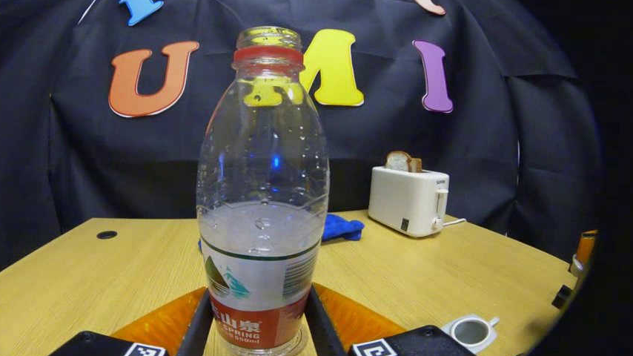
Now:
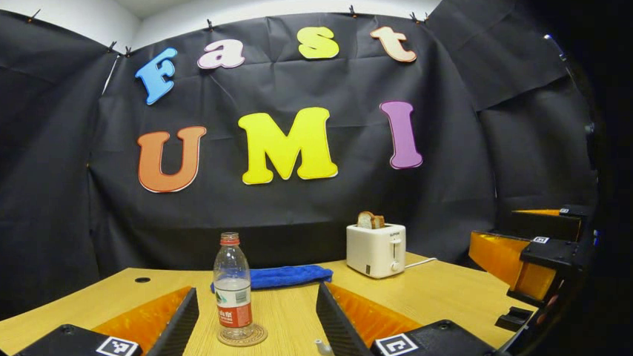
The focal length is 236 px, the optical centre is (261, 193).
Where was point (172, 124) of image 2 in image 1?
[156, 41]
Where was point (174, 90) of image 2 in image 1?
[163, 9]
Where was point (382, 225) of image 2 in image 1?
[419, 170]
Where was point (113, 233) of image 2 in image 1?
[76, 174]
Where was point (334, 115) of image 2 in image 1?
[360, 41]
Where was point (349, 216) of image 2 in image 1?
[375, 155]
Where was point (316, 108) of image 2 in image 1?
[340, 31]
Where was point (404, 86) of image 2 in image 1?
[434, 33]
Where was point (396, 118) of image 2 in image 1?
[429, 57]
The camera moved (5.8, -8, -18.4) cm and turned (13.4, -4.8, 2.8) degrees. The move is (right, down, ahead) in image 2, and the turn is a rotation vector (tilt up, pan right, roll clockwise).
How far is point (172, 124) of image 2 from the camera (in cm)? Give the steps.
In image 1: (156, 41)
Lens distortion: too large to triangulate
Depth ~ 87.5 cm
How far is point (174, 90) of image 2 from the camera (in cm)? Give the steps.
In image 1: (163, 9)
Lens distortion: too large to triangulate
Depth ~ 90.2 cm
